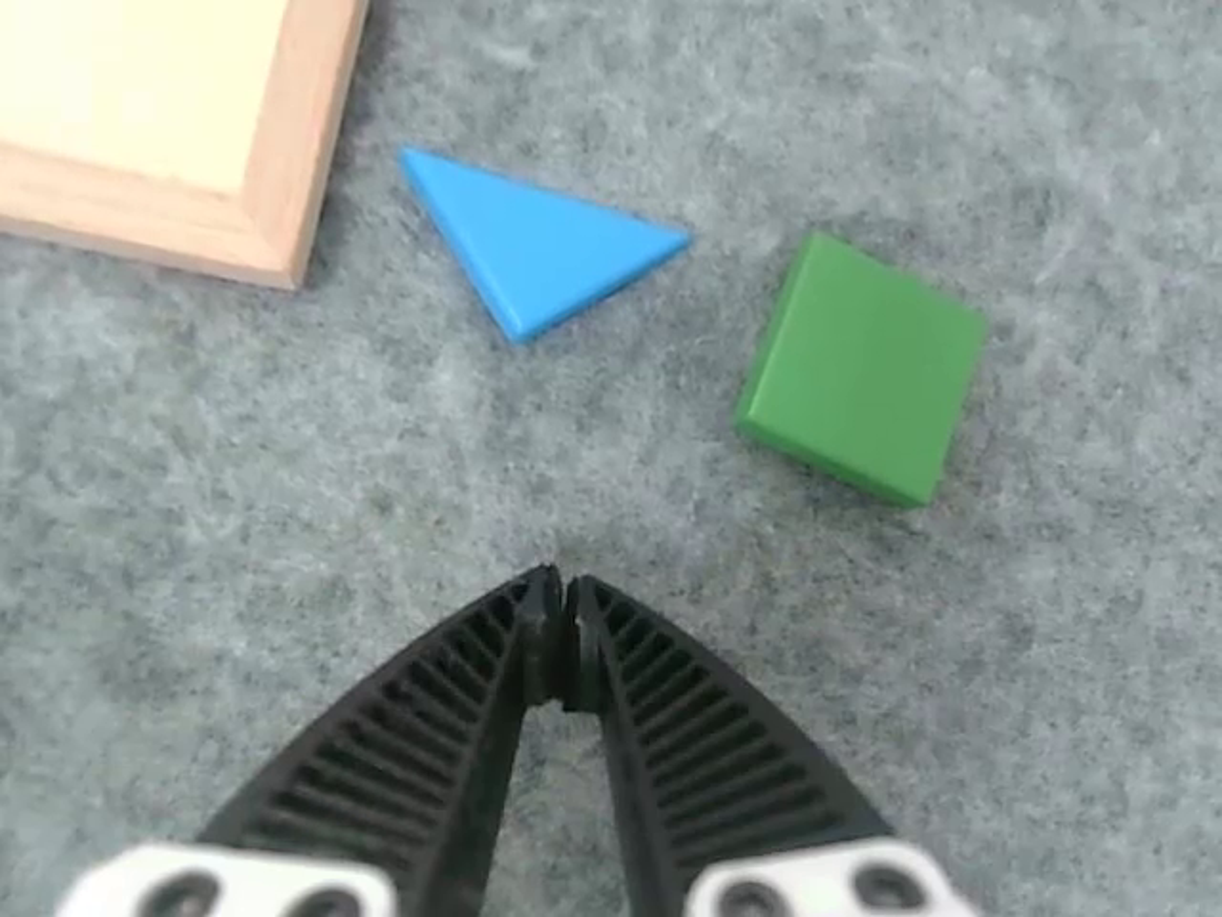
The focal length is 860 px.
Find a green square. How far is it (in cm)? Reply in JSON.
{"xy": [863, 367], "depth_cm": 14.3}
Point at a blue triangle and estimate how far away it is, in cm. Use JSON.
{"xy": [541, 253], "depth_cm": 13.6}
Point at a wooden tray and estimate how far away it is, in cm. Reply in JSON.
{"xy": [167, 125], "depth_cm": 13.2}
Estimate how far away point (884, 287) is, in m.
0.145
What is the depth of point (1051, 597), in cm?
15.6
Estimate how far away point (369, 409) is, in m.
0.136
